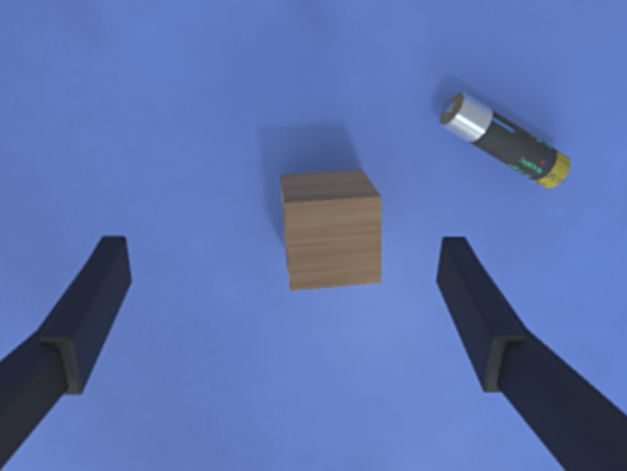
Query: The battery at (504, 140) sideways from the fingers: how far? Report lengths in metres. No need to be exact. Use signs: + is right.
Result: +0.08
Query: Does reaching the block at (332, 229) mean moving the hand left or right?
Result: right
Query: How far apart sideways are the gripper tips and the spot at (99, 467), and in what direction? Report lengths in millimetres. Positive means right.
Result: -83
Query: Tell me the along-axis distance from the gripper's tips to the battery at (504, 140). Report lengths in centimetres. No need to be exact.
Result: 7
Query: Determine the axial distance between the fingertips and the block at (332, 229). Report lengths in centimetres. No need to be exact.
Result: 5
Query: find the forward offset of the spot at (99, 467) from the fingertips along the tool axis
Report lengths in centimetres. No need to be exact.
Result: 6
